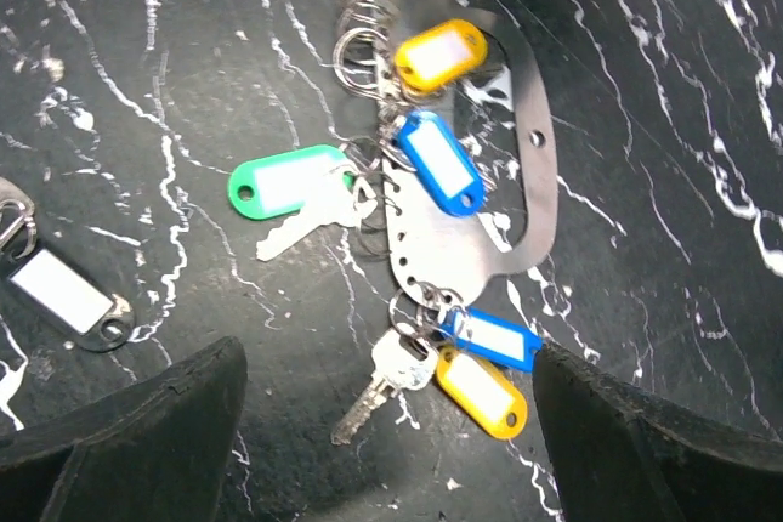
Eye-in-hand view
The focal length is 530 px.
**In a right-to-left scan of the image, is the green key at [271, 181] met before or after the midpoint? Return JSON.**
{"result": "after"}

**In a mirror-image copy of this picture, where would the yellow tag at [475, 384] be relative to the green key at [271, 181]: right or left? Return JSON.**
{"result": "left"}

